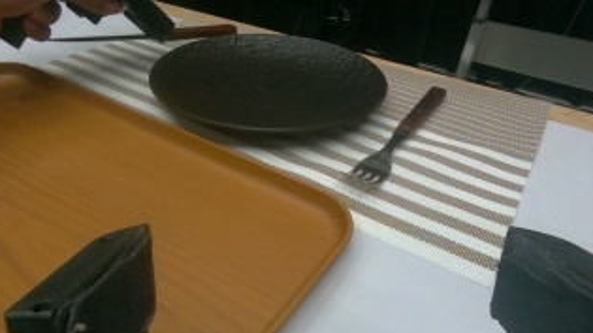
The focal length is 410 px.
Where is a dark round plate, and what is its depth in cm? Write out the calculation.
Position in the image: (247, 81)
Edges: (151, 82), (386, 82)
Apparent span = 386 - 151 = 235 px
Real span ≈ 20.4 cm
Depth = focal length · real span / apparent span = 410 · 20.4 / 235 = 35.6 cm
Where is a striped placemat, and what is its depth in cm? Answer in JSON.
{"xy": [439, 211], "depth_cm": 26.8}
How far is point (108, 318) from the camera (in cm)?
7.1
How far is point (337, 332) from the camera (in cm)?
19.9
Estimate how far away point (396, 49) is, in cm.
177.4
